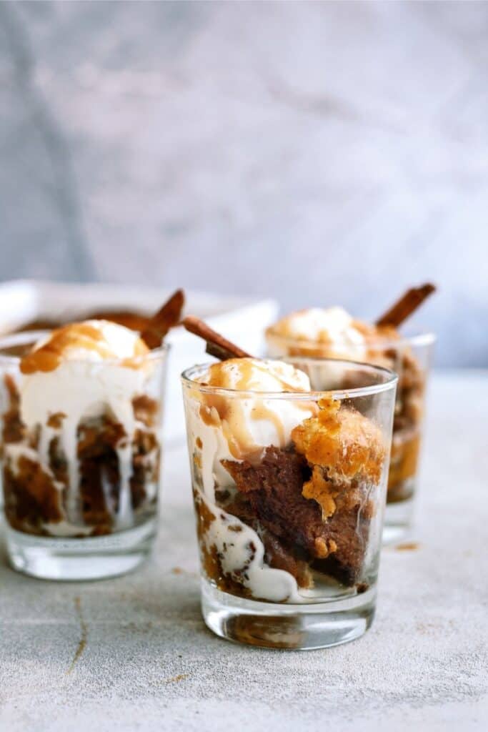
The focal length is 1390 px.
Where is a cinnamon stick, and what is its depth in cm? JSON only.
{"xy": [213, 339], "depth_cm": 56.5}
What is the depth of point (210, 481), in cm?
53.0
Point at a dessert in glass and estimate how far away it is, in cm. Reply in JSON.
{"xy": [287, 495], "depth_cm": 51.2}
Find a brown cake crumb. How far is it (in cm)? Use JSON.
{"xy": [304, 514], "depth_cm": 51.3}
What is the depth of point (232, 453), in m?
0.519
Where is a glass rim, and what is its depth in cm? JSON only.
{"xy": [299, 394], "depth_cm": 51.0}
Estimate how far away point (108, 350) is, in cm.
59.7
